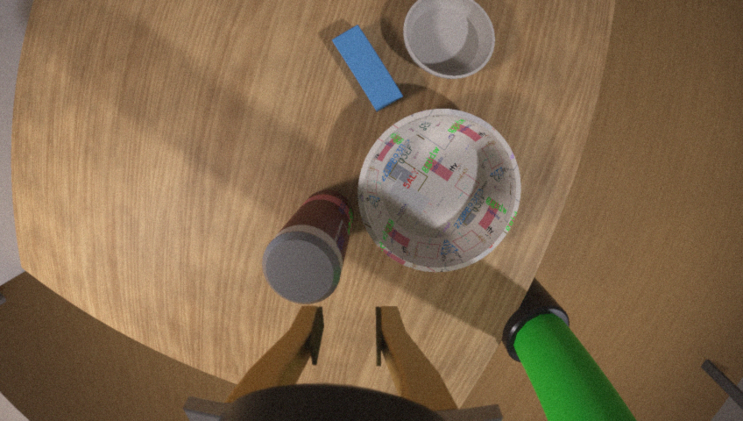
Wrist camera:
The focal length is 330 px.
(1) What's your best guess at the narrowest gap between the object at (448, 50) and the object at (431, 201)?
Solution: 0.03m.
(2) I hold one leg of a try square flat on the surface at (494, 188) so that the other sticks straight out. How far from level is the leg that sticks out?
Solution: 33 degrees.
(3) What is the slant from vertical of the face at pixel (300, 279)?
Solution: 90 degrees.
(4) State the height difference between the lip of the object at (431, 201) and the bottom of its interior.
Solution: 0.04m.
